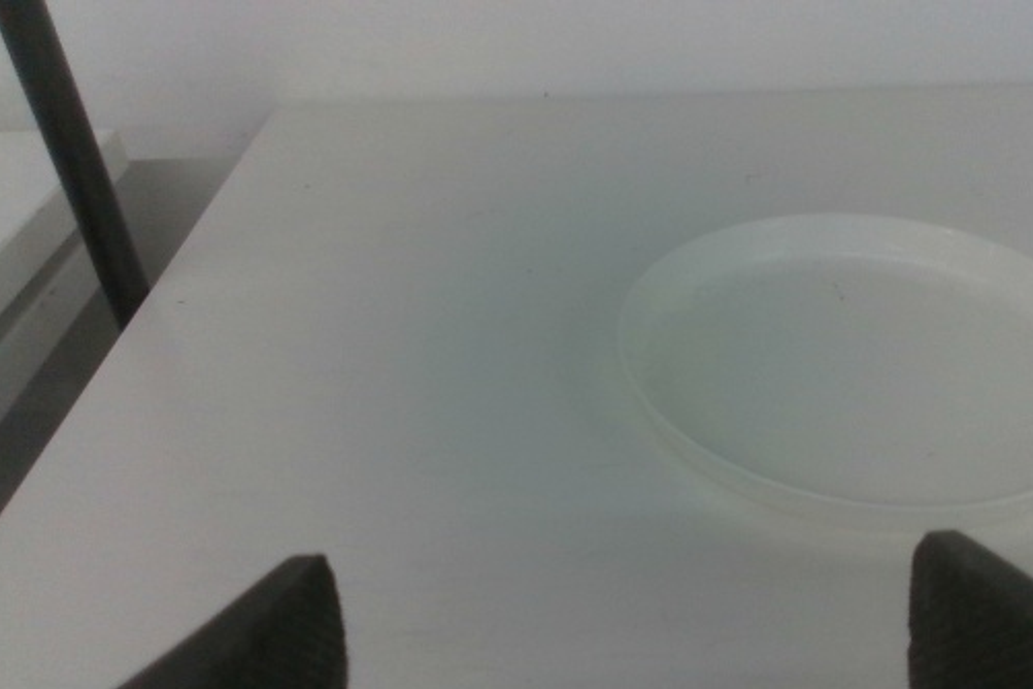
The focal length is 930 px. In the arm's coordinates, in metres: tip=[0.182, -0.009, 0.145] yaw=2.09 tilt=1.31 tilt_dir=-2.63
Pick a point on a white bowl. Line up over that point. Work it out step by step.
White bowl: pixel (877, 382)
Where the gripper would land: below the image
Gap right in the image ≈ 0.105 m
Gap up in the image ≈ 0.212 m
Image right, in the arm's axes = (cos(yaw), sin(yaw)) = (cos(2.09), sin(2.09)) = (-0.496, 0.868)
Image up, in the arm's axes = (-sin(yaw), cos(yaw)) = (-0.868, -0.496)
Move = gap right * image right + gap up * image up = 0.105 * (-0.496, 0.868) + 0.212 * (-0.868, -0.496) = (-0.236, -0.014) m
Target = tip + move = (0.182, -0.009) + (-0.236, -0.014) = (-0.054, -0.023) m
Distance to move = sqrt((-0.236)^2 + (-0.014)^2) = 0.236 m
Lined up already (within 0.02 m)? 0.236 >= 0.02, so no
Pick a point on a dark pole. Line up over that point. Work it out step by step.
Dark pole: pixel (75, 153)
Where the gripper would land: below the image
Gap right in the image ≈ -0.217 m
Gap up in the image ≈ 0.287 m
Image right, in the arm's axes = (cos(yaw), sin(yaw)) = (cos(2.09), sin(2.09)) = (-0.496, 0.868)
Image up, in the arm's axes = (-sin(yaw), cos(yaw)) = (-0.868, -0.496)
Move = gap right * image right + gap up * image up = -0.217 * (-0.496, 0.868) + 0.287 * (-0.868, -0.496) = (-0.141, -0.331) m
Target = tip + move = (0.182, -0.009) + (-0.141, -0.331) = (0.041, -0.340) m
Distance to move = sqrt((-0.141)^2 + (-0.331)^2) = 0.360 m
Lined up already (within 0.02 m)? 0.360 >= 0.02, so no
